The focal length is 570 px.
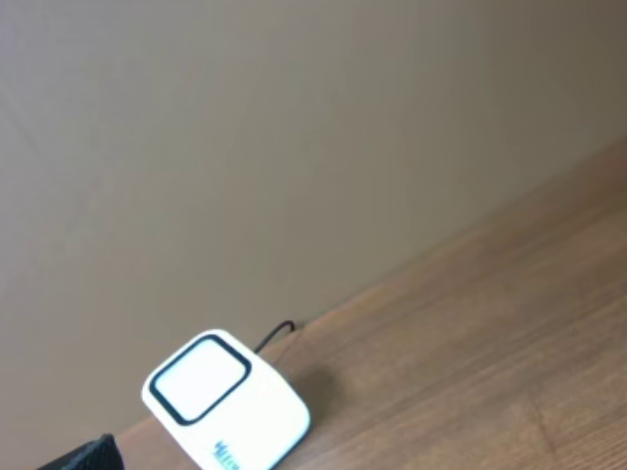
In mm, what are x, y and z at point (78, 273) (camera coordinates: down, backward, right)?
(42, -637, -242)

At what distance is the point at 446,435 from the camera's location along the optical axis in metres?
0.365

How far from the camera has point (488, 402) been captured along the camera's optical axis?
0.366 metres

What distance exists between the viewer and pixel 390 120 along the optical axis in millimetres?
583

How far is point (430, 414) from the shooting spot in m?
0.391

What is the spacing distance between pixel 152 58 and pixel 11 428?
456mm

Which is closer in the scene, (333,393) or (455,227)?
(333,393)

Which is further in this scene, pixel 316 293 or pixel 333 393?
pixel 316 293

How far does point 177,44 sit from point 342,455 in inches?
15.55

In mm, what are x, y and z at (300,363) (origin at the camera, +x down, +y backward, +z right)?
(129, -577, -11)

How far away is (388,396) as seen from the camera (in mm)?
441

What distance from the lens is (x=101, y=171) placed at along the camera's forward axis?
0.600 meters

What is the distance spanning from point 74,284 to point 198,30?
29.3cm

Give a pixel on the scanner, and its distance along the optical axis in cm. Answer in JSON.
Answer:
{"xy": [224, 411], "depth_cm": 44.7}

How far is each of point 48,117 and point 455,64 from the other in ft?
1.290

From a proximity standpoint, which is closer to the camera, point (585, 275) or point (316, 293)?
point (585, 275)

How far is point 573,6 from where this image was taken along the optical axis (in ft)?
1.786

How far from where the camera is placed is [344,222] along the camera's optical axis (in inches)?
24.39
